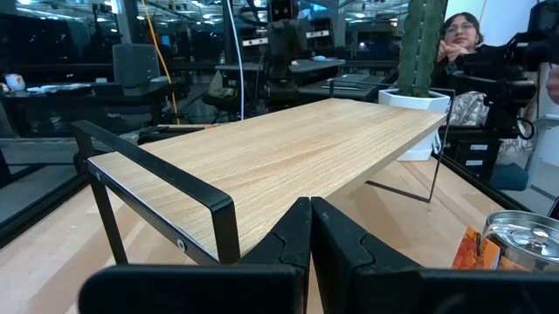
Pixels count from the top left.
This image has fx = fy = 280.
The camera's distance to the point at column 479, row 227 is greater than its distance to the point at column 293, row 177 by 195 mm.
The camera sees the point at column 409, row 125 at a depth of 340 mm.
The distance between the lens and the point at column 28, row 33 is 2356 mm.
The 3D distance between the point at column 479, row 227 and the point at column 293, row 177 comes to 346 mm.
